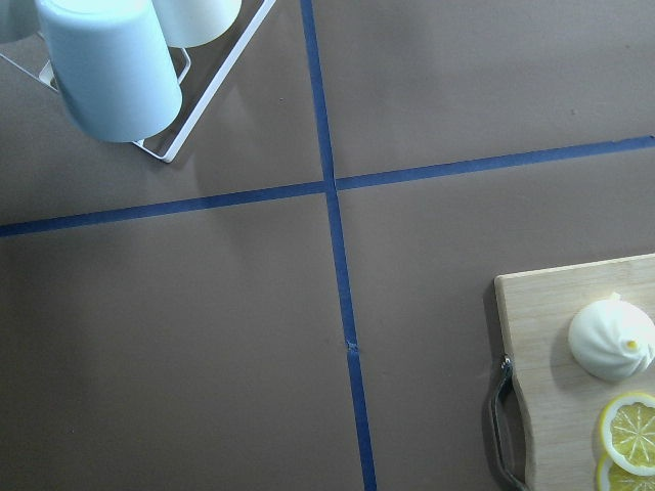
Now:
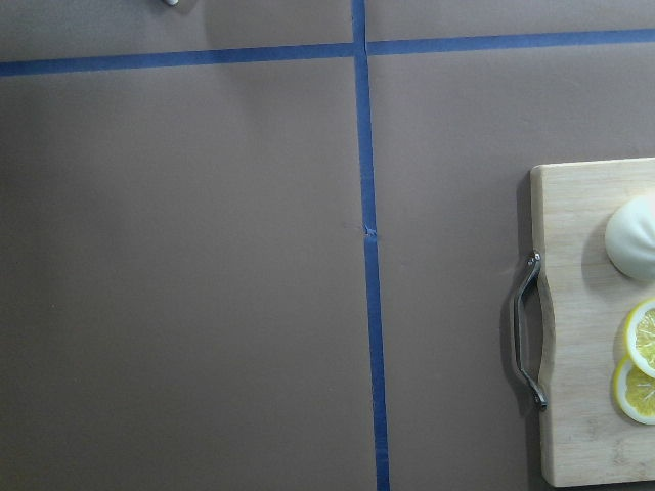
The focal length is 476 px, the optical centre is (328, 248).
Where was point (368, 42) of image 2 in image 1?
[337, 179]
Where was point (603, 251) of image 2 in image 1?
[569, 352]
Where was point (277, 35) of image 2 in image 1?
[258, 180]
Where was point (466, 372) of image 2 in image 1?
[453, 475]
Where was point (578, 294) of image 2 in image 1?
[551, 394]
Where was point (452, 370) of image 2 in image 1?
[440, 474]
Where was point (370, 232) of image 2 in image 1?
[352, 346]
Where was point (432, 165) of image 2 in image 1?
[403, 281]
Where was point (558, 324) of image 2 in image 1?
[535, 425]
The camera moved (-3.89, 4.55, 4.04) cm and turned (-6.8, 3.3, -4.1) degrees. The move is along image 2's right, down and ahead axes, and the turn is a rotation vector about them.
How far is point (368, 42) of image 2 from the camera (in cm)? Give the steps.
In image 1: (337, 179)
Lens distortion: small
Without the rotation = (337, 179) rotated by (6.8, -3.3, 4.1) degrees = (317, 120)
Shift in y = 120 − 42 = 78 px
Pixels from centre = 120 − 248 = -128 px
Depth = (focal length × move down − pixels from centre × move ahead) ÷ shift = (476 × 4.55 − (-128) × 4.04) ÷ 78 = (2165.8 − (-517.12)) ÷ 78 = 2682.92 ÷ 78 = 34.4 cm
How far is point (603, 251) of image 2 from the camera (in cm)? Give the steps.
In image 1: (569, 352)
Lens distortion: small
Without the rotation = (569, 352) rotated by (6.8, -3.3, 4.1) degrees = (525, 307)
Shift in x = 525 − 603 = -78 px
Pixels from centre = 525 − 328 = 197 px
Depth = (focal length × move right − pixels from centre × move ahead) ÷ shift = (476 × (-3.89) − 197 × 4.04) ÷ (-78) = (-1851.64 − 795.88) ÷ (-78) = -2647.52 ÷ (-78) = 33.9 cm
